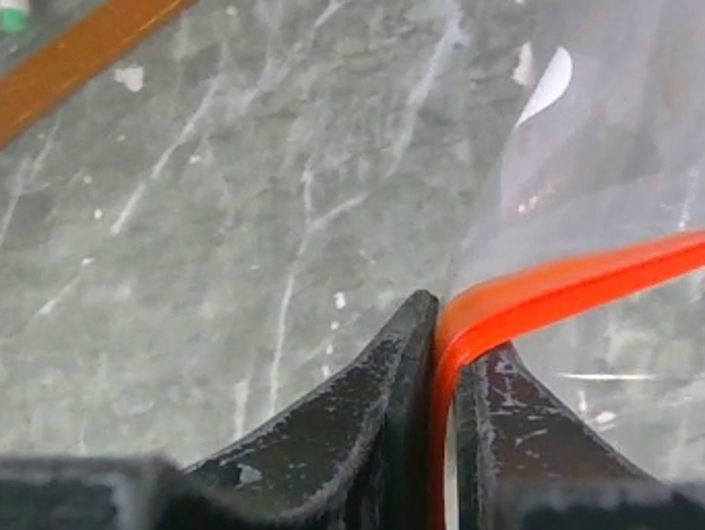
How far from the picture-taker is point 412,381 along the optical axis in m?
0.11

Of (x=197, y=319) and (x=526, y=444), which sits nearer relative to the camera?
(x=526, y=444)

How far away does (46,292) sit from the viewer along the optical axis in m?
0.40

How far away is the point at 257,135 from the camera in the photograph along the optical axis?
40.6 cm

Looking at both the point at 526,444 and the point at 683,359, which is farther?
the point at 683,359

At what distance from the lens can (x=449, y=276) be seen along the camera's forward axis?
39.6 centimetres

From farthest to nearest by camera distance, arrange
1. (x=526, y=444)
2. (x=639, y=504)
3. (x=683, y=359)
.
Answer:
(x=683, y=359) > (x=526, y=444) > (x=639, y=504)

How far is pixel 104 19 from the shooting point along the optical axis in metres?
0.39

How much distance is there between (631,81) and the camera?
0.39 m

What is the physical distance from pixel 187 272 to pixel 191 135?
60 millimetres

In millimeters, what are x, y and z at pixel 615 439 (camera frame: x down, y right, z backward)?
(78, 117, -391)

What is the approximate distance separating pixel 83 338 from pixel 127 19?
13.6 cm

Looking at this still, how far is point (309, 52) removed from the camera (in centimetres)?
40.9

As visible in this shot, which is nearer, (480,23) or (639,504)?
(639,504)

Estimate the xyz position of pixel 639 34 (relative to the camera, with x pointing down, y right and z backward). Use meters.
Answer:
(-0.107, 0.133, -0.394)

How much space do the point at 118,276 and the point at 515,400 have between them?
32.7cm

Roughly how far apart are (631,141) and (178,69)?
0.21 metres

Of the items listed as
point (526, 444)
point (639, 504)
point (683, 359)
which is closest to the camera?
point (639, 504)

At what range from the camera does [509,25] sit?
16.08 inches

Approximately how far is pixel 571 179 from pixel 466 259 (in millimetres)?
59

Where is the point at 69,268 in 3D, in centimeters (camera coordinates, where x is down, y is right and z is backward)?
(0.0, -11.8, -40.2)

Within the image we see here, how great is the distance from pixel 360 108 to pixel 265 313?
100 mm

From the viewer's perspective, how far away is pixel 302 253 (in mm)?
401
